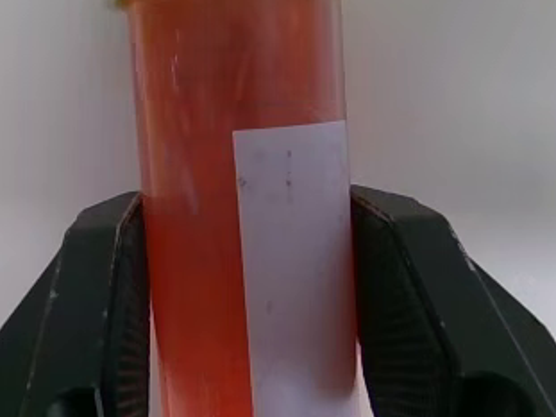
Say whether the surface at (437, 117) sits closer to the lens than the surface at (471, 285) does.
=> no
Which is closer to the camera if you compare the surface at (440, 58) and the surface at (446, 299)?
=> the surface at (446, 299)
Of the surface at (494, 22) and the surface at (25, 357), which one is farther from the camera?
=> the surface at (494, 22)
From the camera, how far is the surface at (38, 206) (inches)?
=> around 4.4 inches
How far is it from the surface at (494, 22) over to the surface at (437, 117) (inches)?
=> around 0.6 inches
